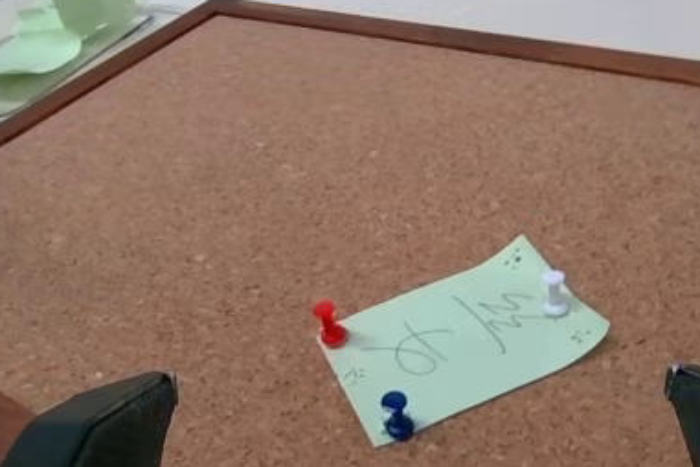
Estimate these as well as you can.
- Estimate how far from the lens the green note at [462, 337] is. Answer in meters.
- 0.213 meters.
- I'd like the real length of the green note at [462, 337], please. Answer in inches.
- 2.8 inches.
